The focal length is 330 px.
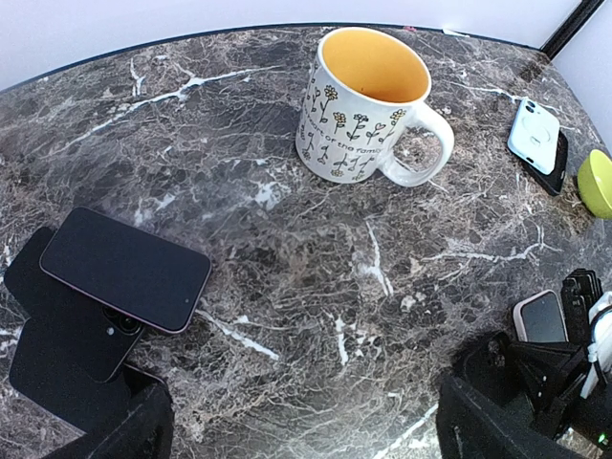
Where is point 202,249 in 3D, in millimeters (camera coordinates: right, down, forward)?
(-80, 15, 267)

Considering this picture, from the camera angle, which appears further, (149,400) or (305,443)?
(305,443)

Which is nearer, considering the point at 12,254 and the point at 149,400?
the point at 149,400

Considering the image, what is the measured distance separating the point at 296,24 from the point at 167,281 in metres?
0.382

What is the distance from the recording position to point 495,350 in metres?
0.267

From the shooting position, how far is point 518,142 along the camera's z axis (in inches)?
14.14

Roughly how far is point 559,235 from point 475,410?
1.338ft

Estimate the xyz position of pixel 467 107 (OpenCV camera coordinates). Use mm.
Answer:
(230, -168, 385)

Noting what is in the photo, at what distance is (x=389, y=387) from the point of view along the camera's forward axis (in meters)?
0.249

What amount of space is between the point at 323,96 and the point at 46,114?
12.71 inches

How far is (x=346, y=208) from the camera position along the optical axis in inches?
11.83

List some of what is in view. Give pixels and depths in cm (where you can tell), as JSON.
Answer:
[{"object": "green bowl", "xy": [598, 182]}, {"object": "black case", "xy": [62, 359], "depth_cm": 20.4}]

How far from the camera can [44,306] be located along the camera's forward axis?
0.214 meters

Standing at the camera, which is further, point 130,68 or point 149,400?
point 130,68

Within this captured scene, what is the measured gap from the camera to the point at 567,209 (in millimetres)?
359

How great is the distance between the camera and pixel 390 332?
0.874 ft

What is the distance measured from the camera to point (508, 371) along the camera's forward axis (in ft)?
0.860

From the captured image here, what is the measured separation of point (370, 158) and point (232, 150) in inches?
5.13
